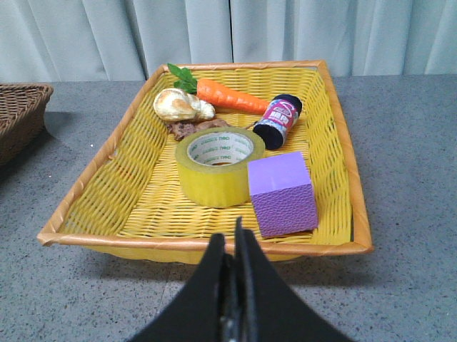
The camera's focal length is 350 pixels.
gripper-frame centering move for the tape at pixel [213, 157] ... 23 millimetres left; 89 millimetres down.
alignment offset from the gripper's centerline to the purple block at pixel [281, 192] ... 48 millimetres right; 72 millimetres down.
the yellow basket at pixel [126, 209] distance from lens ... 410 millimetres.
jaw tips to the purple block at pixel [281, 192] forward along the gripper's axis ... 203 millimetres.
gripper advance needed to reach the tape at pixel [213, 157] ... 351 millimetres.
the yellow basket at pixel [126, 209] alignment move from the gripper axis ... 122 millimetres left; 124 millimetres down.
